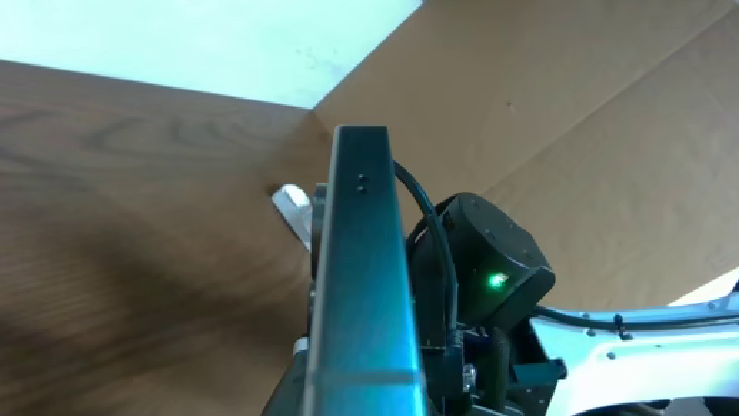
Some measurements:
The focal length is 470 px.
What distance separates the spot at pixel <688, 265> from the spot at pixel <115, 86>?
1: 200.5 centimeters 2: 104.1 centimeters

2

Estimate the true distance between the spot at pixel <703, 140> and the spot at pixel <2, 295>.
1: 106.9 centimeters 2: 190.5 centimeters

1

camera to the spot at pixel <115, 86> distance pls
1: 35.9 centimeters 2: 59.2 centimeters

2

